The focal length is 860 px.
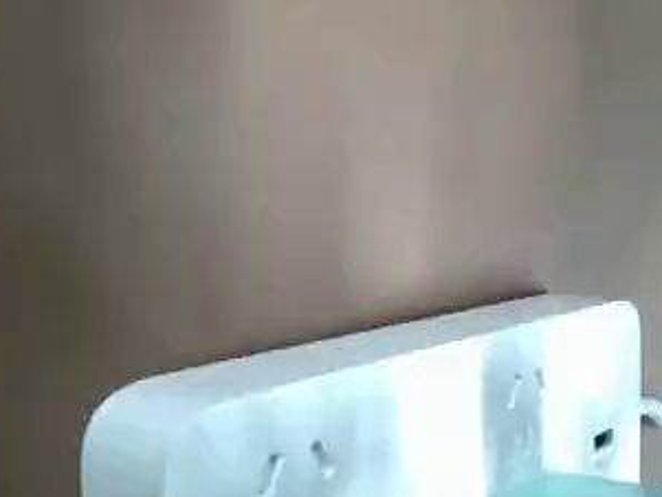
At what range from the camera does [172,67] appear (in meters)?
0.17

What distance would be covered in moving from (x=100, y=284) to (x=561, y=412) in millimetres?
135

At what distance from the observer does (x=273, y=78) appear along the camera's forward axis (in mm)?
190

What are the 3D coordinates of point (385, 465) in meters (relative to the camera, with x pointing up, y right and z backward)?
(-0.046, 0.012, -0.179)

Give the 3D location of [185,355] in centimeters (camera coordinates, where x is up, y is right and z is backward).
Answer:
(-2.2, -2.9, -17.3)

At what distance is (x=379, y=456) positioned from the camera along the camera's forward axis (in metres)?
0.18

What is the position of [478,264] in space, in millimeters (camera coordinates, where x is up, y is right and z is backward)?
(-5, 43, -250)

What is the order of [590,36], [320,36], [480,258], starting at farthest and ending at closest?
[590,36] > [480,258] > [320,36]

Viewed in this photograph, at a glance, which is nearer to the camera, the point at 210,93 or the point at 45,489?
the point at 45,489

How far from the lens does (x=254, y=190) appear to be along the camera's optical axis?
7.33 inches

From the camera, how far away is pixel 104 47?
6.27 inches

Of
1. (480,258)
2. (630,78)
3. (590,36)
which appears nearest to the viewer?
(480,258)

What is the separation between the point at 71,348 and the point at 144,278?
0.02 metres

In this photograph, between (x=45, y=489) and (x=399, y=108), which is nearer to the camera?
(x=45, y=489)

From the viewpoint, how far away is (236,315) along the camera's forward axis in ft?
0.60

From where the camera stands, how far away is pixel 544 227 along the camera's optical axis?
0.28 m

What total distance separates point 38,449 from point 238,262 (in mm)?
56

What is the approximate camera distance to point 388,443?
17.9 cm

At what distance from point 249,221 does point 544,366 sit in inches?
3.63

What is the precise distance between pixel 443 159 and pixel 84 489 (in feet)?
0.43

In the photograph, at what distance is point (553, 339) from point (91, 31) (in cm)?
14.0

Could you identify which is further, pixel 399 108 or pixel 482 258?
pixel 482 258

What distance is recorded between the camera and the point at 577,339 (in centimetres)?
23.8
